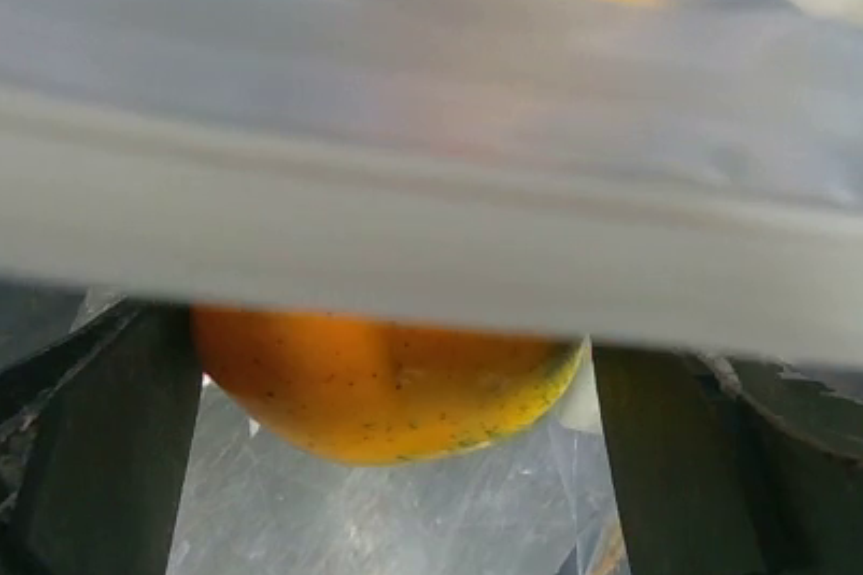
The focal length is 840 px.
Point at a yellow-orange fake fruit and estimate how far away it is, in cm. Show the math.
Pixel: (360, 390)
Edges: (206, 373), (542, 411)
Apparent span = sqrt((542 - 206)^2 + (411 - 373)^2) = 338 px
Physical span ≈ 4.9 cm
Distance from the camera = focal length * physical span / apparent span = 840 * 4.9 / 338 = 12.2 cm
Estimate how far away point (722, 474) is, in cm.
8.6
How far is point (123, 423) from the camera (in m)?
0.103
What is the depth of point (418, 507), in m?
0.228
